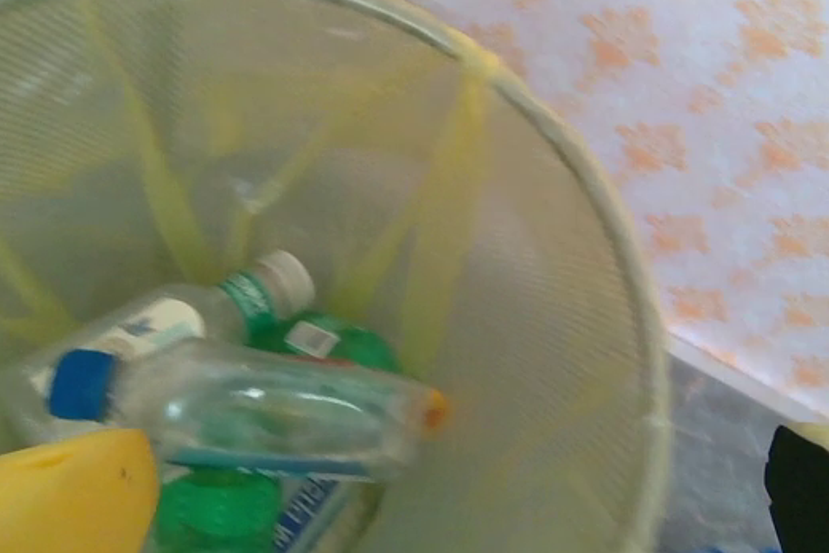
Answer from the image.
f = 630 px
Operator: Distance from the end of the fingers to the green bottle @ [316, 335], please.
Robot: 29.2 centimetres
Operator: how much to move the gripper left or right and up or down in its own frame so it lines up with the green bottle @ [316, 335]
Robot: Left by 8.3 centimetres, then down by 14.9 centimetres
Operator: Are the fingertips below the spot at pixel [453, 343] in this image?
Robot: Yes
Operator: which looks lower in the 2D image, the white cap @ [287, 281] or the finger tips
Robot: The finger tips
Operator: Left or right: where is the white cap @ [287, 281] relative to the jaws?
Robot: Left
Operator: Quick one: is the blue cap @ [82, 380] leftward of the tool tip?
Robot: Yes
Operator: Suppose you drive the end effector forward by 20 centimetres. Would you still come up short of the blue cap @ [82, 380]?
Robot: No
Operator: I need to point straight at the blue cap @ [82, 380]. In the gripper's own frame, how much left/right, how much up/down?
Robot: Left by 16.1 centimetres, then down by 10.4 centimetres
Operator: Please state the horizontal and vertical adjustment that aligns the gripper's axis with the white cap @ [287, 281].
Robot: Left by 10.2 centimetres, then down by 12.3 centimetres
